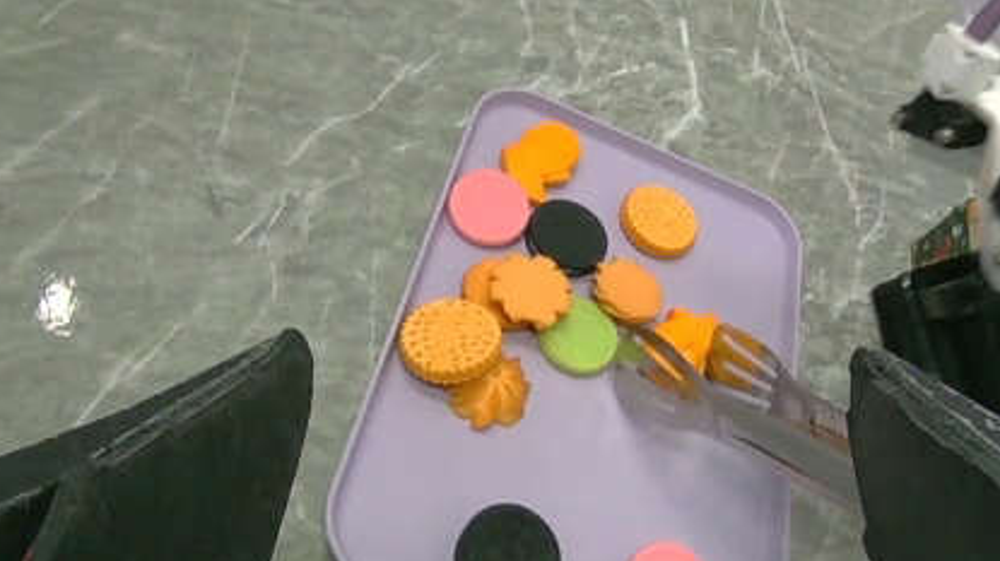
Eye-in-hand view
Question: If the orange cookie @ (690, 340) were pushed a little toward the left edge of the frame, would it get farther from the centre?
A) no
B) yes
Answer: A) no

Question: If a robot told to pick up whichever of the cookies @ (533, 294) or the orange cookie @ (690, 340) is on the right grabbed the wrong one, which did it grab?
A) the cookies
B) the orange cookie
Answer: A) the cookies

